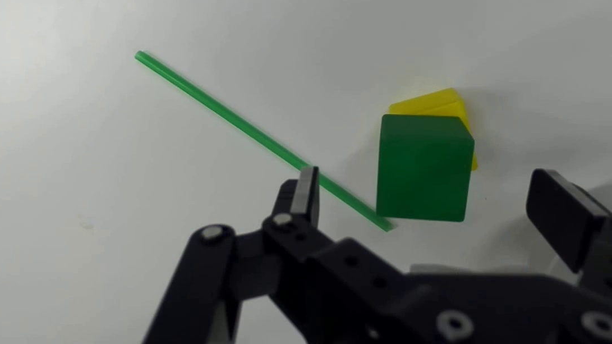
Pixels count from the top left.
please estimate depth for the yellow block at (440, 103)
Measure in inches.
10.0
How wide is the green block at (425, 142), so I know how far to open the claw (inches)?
1.9
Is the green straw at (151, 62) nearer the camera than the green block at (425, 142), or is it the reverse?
green block
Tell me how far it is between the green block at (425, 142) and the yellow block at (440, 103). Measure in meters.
0.060
